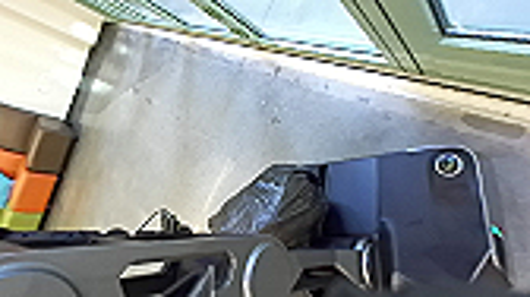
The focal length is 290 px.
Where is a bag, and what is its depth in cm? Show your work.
Pixel: (272, 203)
Opposite edges: (225, 205), (326, 205)
Span in pixels = 326 - 225 = 101 px
True span ~ 26.9 cm
Distance from the camera = focal length * true span / span in pixels = 290 * 26.9 / 101 = 77.2 cm
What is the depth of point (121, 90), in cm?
296.5
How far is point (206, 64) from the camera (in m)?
1.99
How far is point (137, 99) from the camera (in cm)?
264.5
